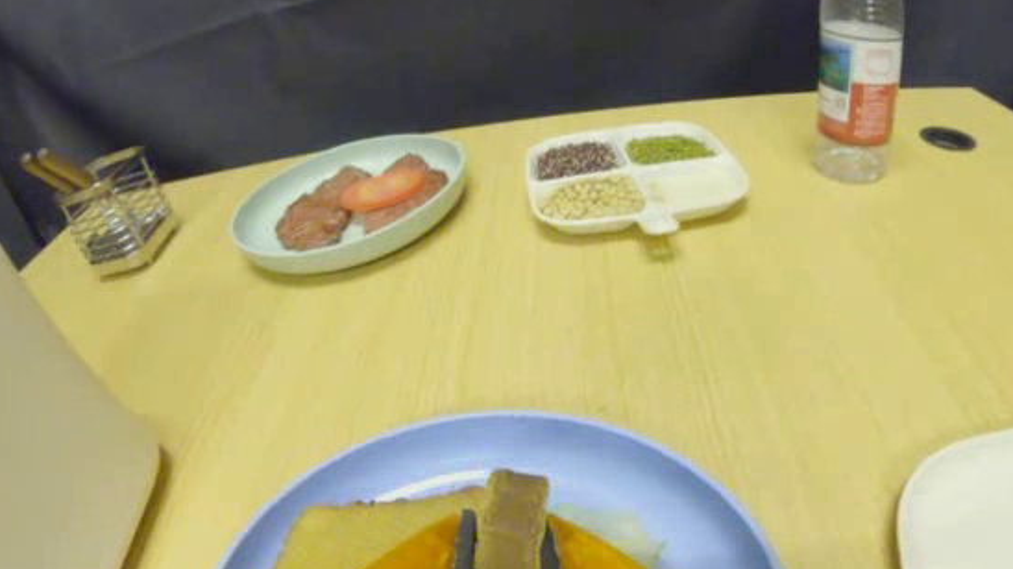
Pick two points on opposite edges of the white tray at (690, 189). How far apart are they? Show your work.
Real span ≈ 16.4 cm
Opposite edges: (529, 194), (744, 168)
Span in pixels = sqrt((744 - 529)^2 + (194 - 168)^2) = 217 px
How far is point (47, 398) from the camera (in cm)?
17.9
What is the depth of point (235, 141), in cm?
73.0
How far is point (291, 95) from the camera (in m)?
0.701
